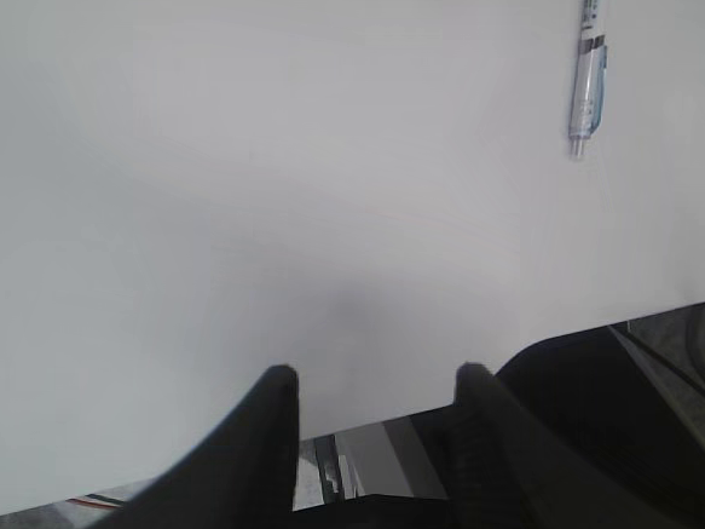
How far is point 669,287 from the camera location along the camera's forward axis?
33.7cm

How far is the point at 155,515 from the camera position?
7.1cm

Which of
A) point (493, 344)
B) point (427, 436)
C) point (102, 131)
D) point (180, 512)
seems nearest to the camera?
point (180, 512)

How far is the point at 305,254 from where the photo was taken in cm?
30.8

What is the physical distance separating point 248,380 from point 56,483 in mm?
108

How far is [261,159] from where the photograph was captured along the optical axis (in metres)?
0.298

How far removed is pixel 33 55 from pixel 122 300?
0.400 feet

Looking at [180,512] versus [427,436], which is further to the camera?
[427,436]

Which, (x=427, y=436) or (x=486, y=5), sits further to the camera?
(x=427, y=436)

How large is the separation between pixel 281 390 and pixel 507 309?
0.243m

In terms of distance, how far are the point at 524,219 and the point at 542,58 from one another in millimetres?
84

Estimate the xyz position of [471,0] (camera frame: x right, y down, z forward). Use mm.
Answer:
(60, -133, 299)

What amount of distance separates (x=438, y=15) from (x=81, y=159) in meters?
0.189

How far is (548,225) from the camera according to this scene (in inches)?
12.68

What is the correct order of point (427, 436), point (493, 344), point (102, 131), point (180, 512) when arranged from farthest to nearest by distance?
point (427, 436) > point (493, 344) > point (102, 131) > point (180, 512)

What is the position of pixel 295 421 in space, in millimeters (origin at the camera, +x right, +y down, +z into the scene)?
(-11, 31, 117)

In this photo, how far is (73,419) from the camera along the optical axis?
1.003ft

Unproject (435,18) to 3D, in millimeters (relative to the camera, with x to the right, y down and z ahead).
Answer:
(42, -124, 298)

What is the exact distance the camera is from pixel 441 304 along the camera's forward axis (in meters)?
0.322

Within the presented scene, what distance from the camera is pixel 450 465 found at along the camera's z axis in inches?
26.26

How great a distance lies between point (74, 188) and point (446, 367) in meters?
0.211

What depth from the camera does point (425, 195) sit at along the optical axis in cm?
31.1

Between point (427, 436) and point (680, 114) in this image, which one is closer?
point (680, 114)
